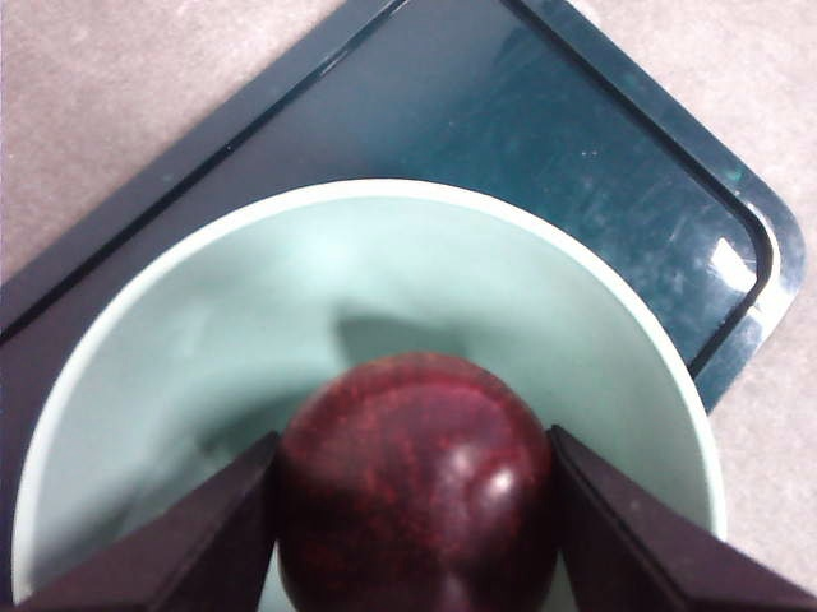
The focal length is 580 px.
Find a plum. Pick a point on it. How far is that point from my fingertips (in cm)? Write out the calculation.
Where the fingertips would meet: at (423, 445), depth ≈ 12.3 cm
Plum: at (415, 490), depth ≈ 9.1 cm
Forward = object depth − fingertip depth = 9.1 − 12.3 = -3.2 cm
Right of the fingertips ≈ -0.1 cm
Down from the fingertips ≈ -0.1 cm
Total distance = √(forward² + right² + down²) = √((-3.2)² + (-0.1)² + (-0.1)²) = 3.2 cm
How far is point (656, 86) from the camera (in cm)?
19.0
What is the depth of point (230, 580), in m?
0.091
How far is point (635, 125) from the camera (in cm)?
19.0
